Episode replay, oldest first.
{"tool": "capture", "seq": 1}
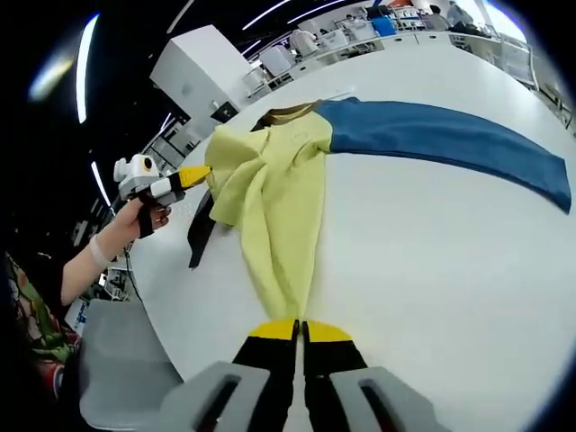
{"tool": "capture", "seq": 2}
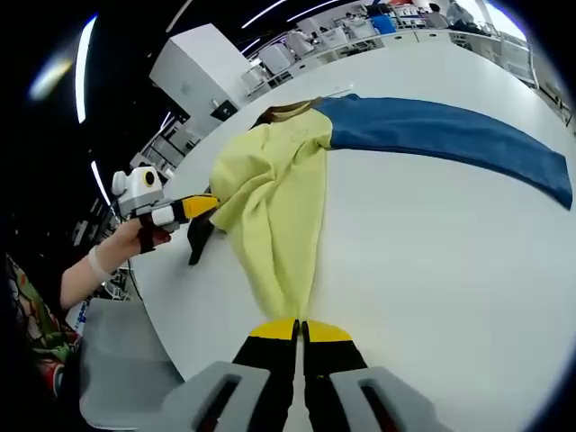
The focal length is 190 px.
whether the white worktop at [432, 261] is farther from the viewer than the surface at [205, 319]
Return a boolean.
false
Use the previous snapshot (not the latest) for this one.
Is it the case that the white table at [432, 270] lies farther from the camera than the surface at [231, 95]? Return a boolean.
false
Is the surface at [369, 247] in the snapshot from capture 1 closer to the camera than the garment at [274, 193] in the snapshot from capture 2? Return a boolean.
true
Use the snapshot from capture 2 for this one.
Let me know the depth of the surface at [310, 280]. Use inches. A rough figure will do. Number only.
5
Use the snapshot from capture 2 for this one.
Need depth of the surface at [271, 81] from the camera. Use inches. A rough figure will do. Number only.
76
